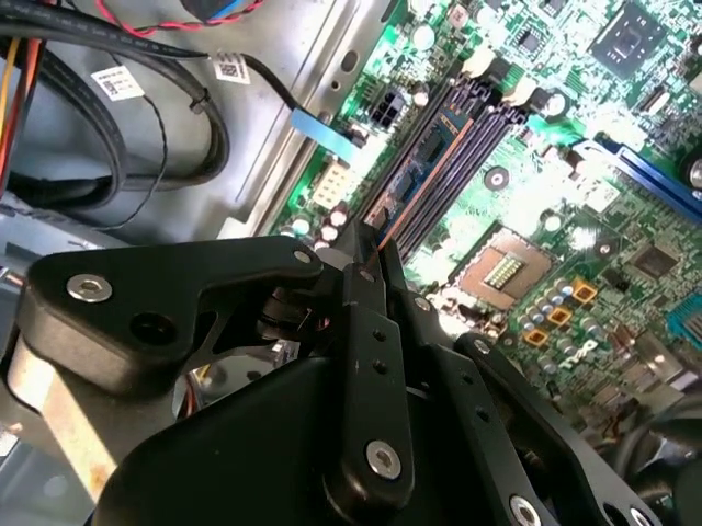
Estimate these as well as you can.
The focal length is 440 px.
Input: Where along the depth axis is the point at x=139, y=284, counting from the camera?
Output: 7.4 cm
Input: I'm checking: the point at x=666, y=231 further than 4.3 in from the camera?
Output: yes
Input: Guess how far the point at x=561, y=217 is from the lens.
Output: 21.7 cm
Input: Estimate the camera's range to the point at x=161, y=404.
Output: 6.8 cm
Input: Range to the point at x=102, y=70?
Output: 18.4 cm
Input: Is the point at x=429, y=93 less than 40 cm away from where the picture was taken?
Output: yes
